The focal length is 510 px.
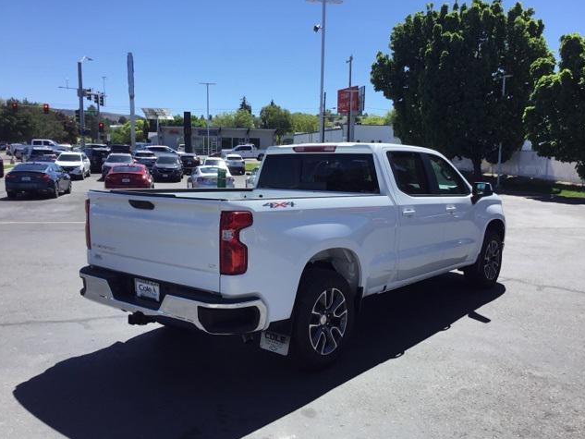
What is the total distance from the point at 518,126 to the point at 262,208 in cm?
3244

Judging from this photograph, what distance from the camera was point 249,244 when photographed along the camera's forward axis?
3.68 metres

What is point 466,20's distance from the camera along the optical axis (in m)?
33.2

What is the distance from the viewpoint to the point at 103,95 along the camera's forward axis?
179 feet

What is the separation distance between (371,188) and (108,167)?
27979 millimetres

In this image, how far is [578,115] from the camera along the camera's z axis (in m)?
25.1

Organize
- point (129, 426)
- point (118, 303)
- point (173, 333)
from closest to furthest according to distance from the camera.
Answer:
1. point (129, 426)
2. point (118, 303)
3. point (173, 333)

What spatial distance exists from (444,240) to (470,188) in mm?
1145

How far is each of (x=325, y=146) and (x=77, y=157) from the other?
29518 mm

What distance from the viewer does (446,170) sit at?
21.0 feet

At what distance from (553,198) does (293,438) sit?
24.9m

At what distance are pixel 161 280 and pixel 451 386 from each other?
2516mm

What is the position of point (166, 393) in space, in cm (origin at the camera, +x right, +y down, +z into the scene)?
(-99, 137, 407)

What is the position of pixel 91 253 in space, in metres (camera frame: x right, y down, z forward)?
(-1.85, 0.31, 4.73)

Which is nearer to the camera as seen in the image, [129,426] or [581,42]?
[129,426]

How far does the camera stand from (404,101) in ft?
126

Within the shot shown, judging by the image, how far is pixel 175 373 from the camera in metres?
4.44

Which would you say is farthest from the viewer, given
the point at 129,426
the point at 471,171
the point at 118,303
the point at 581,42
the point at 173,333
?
the point at 471,171

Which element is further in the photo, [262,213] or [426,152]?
[426,152]

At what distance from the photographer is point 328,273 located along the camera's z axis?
4.45m

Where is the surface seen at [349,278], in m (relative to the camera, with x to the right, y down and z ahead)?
(0.55, 0.57, 4.92)

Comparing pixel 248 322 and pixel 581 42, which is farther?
pixel 581 42

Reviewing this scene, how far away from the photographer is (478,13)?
32.4 m
